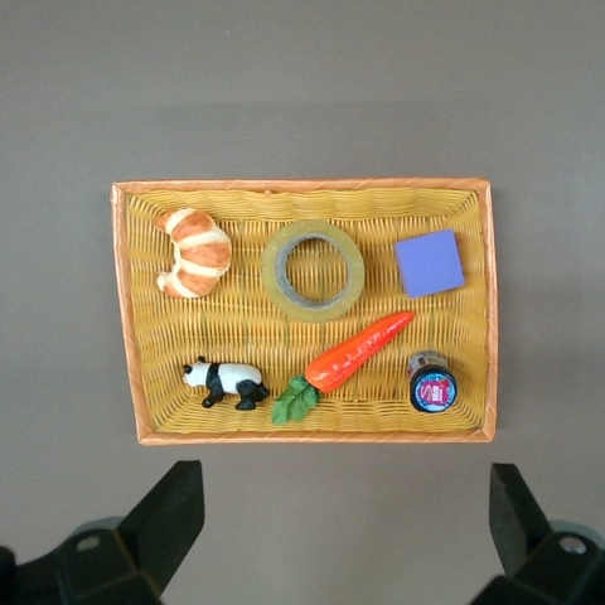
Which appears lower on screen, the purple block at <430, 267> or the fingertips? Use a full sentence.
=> In the photo, the fingertips appear lower than the purple block at <430, 267>.
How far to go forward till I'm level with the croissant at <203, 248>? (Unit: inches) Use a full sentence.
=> The approach-axis offset between the TCP and the croissant at <203, 248> is 14.4 inches.
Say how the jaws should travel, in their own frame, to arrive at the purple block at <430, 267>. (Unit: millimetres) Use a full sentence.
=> Using the gripper's own axes, the move from the fingertips to the purple block at <430, 267> is 65 millimetres to the right, 73 millimetres up and 353 millimetres forward.
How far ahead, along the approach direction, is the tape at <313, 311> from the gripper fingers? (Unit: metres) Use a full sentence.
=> For the fingertips to be even with the tape at <313, 311>, the arm must advance 0.385 metres.
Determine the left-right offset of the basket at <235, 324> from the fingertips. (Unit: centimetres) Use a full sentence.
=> The off-center distance of the basket at <235, 324> from the gripper centerline is 15.9 centimetres to the left.
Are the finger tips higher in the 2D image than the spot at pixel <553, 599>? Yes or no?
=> Yes.
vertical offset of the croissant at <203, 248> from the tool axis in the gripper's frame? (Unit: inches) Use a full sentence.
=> In the tool frame, the vertical correction needed to align with the croissant at <203, 248> is 3.7 inches up.
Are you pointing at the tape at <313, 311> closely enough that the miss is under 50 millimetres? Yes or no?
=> no
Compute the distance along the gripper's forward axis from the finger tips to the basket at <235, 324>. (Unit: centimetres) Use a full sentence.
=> In the gripper's forward direction, the gap from the tips to the basket at <235, 324> measures 41.7 centimetres.
